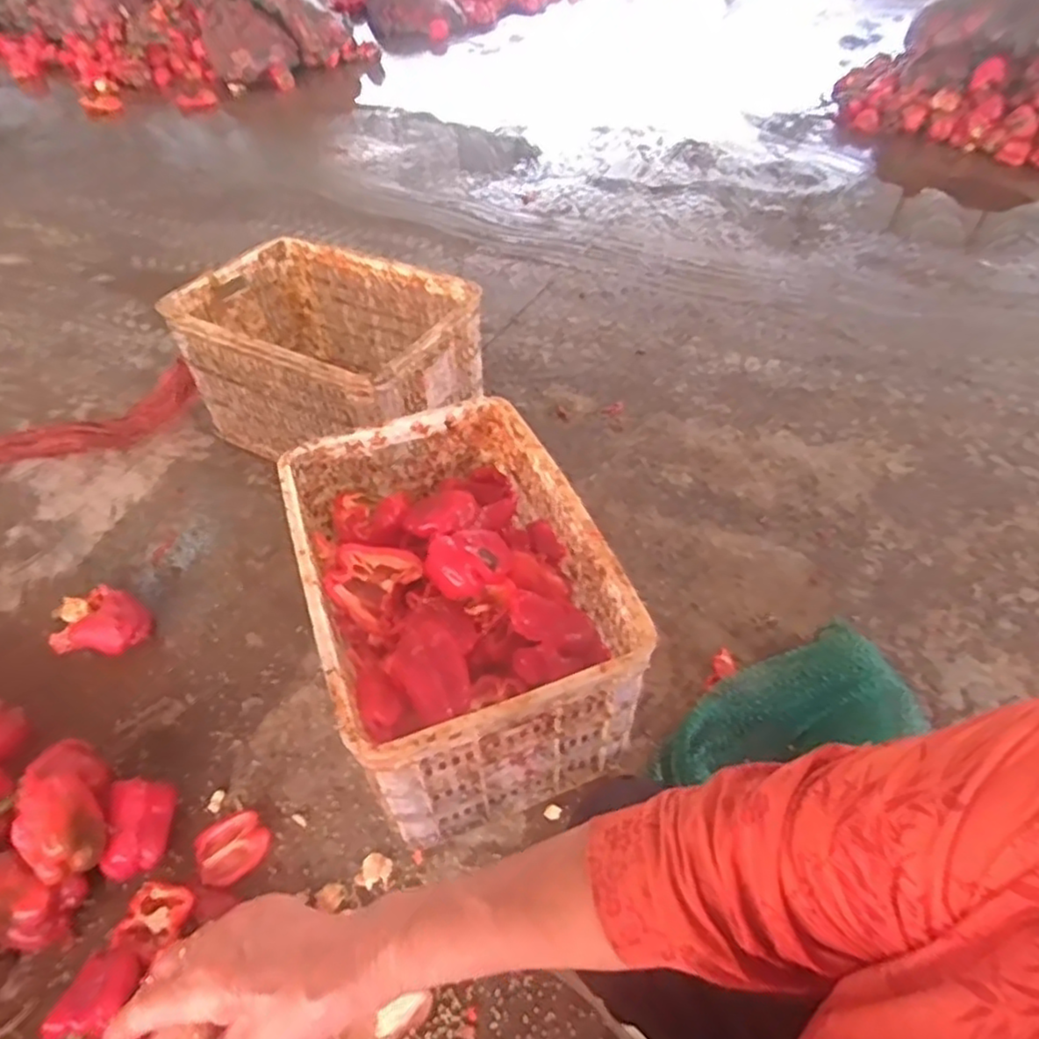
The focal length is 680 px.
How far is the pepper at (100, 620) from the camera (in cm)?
111.4
